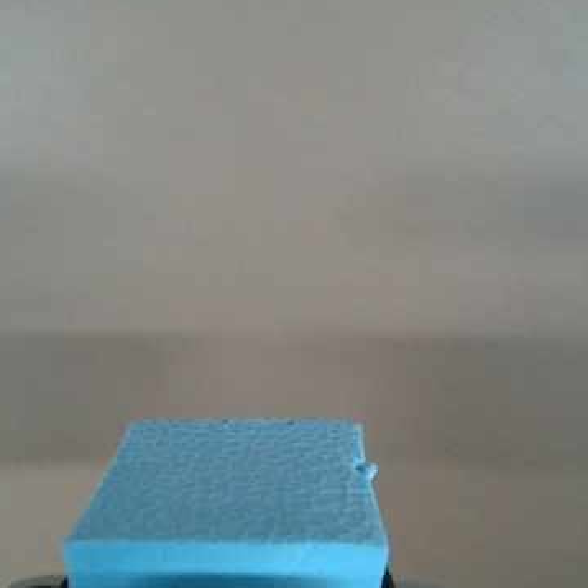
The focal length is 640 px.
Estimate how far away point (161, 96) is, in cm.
26.5
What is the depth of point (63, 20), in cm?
25.8
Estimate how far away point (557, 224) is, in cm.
27.6
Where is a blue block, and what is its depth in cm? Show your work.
Location: (225, 554)
Opposite edges: (68, 569), (385, 569)
Size in pixels = 385 − 68 = 317 px
Real size ≈ 5.8 cm
Depth = focal length × real size ÷ size in pixels = 640 × 5.8 ÷ 317 = 11.7 cm
